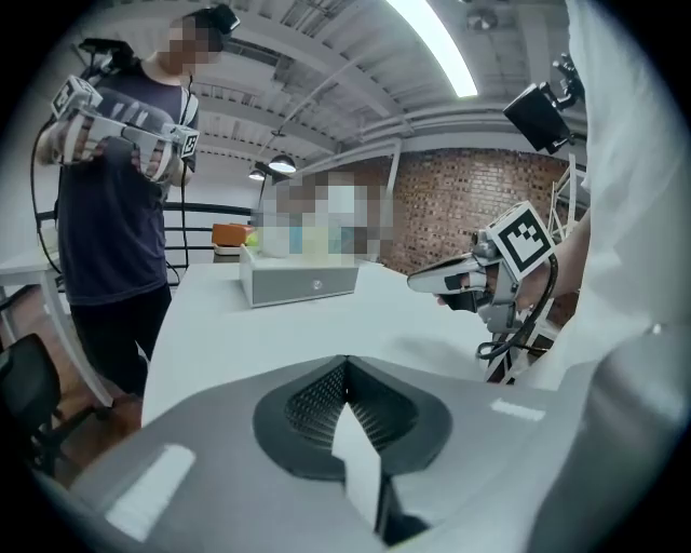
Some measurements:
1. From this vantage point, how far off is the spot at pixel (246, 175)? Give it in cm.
395.4 cm
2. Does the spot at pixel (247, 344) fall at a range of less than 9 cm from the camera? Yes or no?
No
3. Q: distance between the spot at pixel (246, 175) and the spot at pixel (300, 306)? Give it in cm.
555.3 cm
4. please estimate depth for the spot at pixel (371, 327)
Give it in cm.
26.5 cm
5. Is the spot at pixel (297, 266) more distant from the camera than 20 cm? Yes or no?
Yes
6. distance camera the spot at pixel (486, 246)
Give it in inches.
6.6 in
